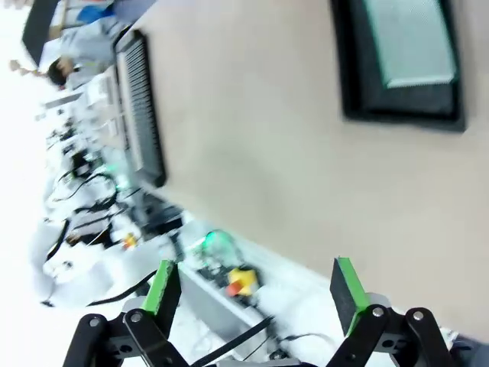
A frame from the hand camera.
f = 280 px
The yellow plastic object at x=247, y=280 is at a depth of 83cm.
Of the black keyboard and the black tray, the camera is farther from the black keyboard.
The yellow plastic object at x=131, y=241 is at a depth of 211cm.
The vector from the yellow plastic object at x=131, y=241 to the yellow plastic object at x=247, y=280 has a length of 161cm.
